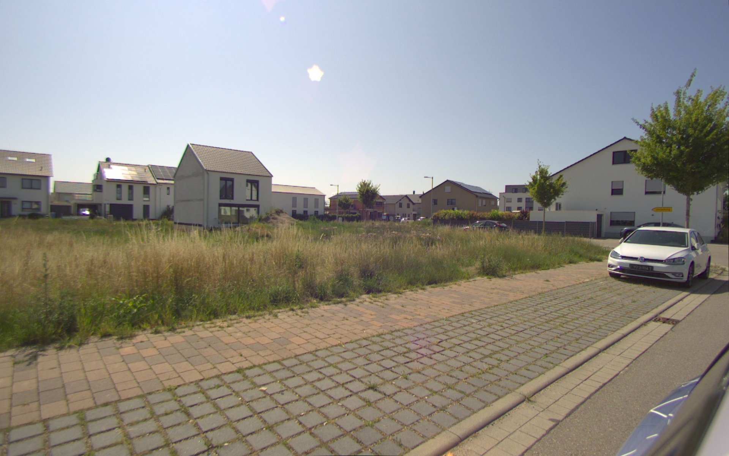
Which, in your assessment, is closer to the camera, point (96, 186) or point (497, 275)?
point (497, 275)

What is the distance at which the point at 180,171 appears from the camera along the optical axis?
47.5 metres

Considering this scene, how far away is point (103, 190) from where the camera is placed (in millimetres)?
56506

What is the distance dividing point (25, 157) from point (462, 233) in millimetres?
61368

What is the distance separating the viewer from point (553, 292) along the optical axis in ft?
25.6

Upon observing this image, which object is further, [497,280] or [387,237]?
[387,237]

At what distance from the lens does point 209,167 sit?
41191 millimetres

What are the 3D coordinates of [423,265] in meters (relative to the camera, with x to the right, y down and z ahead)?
(1.49, 0.93, 8.73)

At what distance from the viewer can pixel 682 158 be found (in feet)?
43.5

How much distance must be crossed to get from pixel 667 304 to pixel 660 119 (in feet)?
32.9

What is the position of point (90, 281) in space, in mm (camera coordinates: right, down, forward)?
(-3507, 716, 4910)

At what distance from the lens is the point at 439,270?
28.7 ft

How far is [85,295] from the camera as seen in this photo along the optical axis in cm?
480

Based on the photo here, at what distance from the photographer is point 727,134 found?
1250cm

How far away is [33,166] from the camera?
5161cm

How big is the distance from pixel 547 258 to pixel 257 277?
10.2m

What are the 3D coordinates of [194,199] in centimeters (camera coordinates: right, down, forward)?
(-1886, -270, 4317)

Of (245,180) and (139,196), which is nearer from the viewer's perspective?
(245,180)

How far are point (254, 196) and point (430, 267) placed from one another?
42659 mm

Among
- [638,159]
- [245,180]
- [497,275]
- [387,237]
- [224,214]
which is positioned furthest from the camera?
[224,214]

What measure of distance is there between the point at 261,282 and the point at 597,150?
40.3 m

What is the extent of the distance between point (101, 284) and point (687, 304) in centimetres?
1004

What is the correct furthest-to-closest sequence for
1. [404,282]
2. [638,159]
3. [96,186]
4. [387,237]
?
[96,186] → [387,237] → [638,159] → [404,282]
